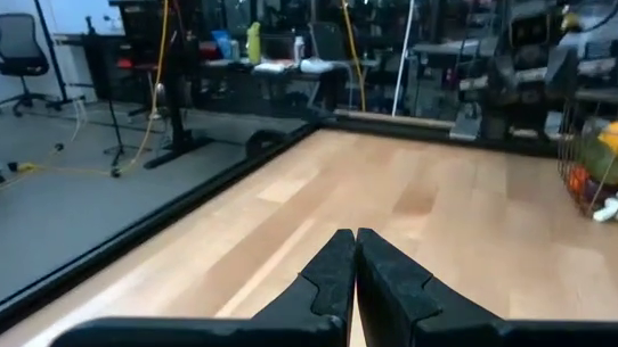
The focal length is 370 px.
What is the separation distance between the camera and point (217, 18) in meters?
3.816

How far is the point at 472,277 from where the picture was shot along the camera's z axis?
1.187ft

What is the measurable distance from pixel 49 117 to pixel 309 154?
15.214 ft

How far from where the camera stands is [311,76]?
2147 mm

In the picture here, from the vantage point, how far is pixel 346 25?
10.959 ft

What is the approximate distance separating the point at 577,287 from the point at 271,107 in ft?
11.756

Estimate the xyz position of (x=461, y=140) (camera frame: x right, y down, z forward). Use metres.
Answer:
(0.300, -0.065, 0.714)

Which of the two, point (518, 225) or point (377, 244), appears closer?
point (377, 244)

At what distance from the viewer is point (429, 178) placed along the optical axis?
0.584m

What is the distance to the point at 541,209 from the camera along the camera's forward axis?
48.3cm

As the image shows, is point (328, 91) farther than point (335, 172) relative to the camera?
Yes

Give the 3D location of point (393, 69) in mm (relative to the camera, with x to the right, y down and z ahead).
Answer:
(787, -956, 3395)

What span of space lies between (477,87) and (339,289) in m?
0.506

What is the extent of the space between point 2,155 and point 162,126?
4.290 ft

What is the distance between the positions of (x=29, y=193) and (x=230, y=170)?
2.624 metres

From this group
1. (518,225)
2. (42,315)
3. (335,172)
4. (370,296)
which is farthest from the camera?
(335,172)

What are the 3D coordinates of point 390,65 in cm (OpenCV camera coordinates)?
(75.4, -99.7, 339.2)

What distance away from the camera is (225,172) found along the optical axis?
572 mm

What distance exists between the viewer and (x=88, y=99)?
429.8cm

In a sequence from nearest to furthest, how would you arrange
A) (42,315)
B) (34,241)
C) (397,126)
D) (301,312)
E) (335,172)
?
(301,312) < (42,315) < (335,172) < (397,126) < (34,241)

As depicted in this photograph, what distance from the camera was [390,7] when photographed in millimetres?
3281

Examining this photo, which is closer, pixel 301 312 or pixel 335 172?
pixel 301 312

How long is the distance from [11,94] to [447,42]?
4661 millimetres
